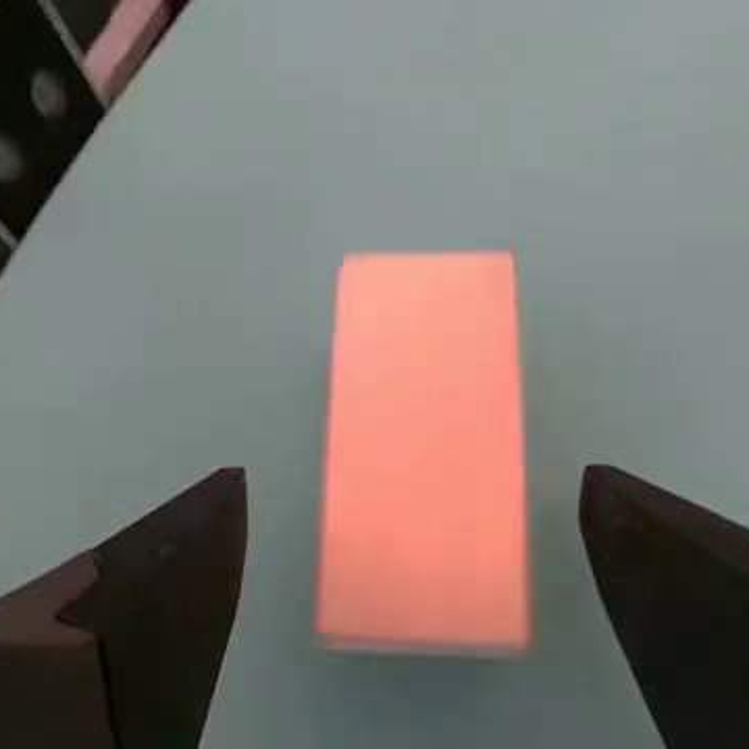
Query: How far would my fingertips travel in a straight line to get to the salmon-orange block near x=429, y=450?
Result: ~1.0 centimetres
